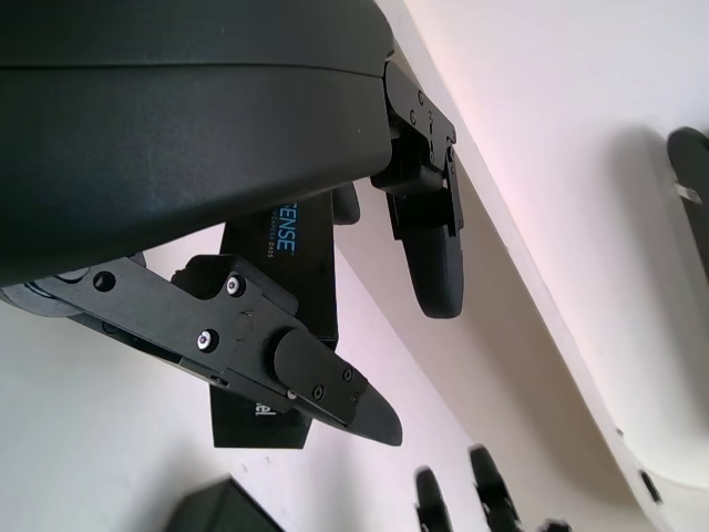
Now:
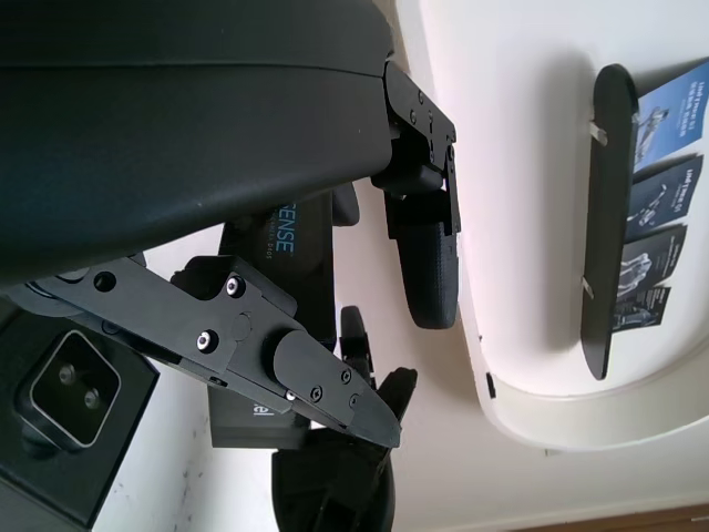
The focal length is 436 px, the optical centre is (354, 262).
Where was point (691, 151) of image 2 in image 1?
out of view
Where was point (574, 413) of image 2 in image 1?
out of view
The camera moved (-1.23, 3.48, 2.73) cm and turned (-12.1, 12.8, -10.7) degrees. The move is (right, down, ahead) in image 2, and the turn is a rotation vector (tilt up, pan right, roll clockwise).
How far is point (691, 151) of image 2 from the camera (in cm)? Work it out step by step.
Match in image 1: out of view, so can't triangulate
Depth ≈ 67.7 cm
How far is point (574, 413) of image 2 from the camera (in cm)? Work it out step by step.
Match in image 1: out of view, so can't triangulate
Depth ≈ 98.0 cm
